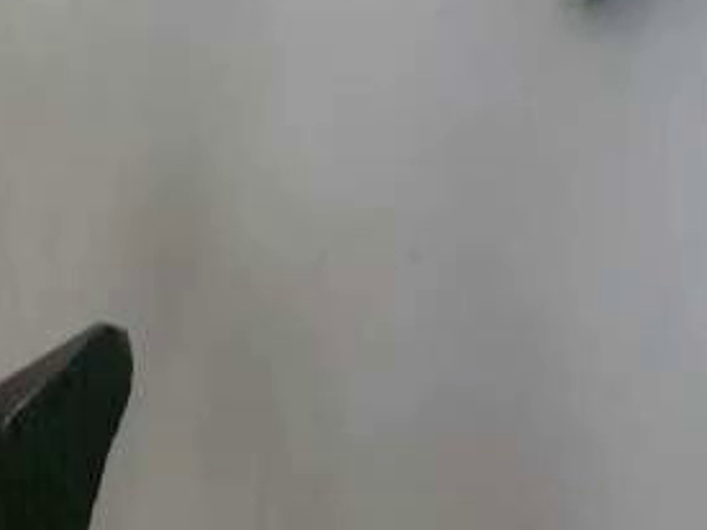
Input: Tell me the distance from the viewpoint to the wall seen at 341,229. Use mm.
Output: It's 567 millimetres away.
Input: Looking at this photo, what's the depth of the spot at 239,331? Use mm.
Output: Approximately 620 millimetres.
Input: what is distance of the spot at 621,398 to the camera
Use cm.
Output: 44.7 centimetres, roughly.
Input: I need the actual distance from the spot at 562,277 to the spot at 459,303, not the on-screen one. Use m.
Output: Roughly 0.067 metres.
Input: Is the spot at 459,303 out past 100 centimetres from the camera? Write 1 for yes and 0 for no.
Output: 0
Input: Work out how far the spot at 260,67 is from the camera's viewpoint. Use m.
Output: The depth is 0.618 metres.
